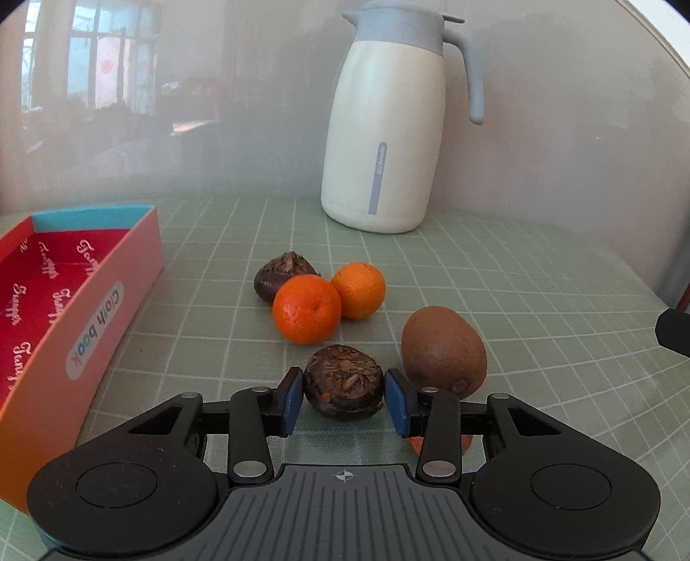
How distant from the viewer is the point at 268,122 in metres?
0.371

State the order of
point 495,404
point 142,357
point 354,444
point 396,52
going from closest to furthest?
point 495,404
point 354,444
point 142,357
point 396,52

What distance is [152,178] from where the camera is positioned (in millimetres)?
387

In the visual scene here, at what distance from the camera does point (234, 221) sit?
13.15 inches

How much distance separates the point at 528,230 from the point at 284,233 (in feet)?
1.193

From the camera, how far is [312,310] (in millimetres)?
176

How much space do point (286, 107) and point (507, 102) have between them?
0.318 metres

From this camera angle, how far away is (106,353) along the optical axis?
6.09 inches

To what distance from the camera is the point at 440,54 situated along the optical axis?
0.823ft

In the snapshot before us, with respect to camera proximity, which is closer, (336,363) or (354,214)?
(336,363)

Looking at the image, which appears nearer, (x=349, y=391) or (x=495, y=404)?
(x=495, y=404)

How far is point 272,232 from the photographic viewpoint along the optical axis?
320 mm

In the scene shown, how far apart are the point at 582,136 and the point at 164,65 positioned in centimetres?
66.2

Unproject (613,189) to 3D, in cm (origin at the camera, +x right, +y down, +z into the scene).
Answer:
(53.5, -22.0, 44.9)

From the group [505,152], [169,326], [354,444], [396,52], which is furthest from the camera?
[505,152]

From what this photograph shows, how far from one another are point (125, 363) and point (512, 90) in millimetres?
551

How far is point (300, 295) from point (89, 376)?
133 millimetres

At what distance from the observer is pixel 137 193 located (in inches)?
15.55

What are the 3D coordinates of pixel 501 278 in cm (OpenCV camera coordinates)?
(15.9, -2.1, 30.3)

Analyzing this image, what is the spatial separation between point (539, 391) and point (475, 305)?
0.315 ft

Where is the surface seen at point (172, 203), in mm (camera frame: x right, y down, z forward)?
(-223, -124, 360)

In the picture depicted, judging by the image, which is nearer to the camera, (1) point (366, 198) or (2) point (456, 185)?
(1) point (366, 198)

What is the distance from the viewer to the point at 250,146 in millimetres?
386
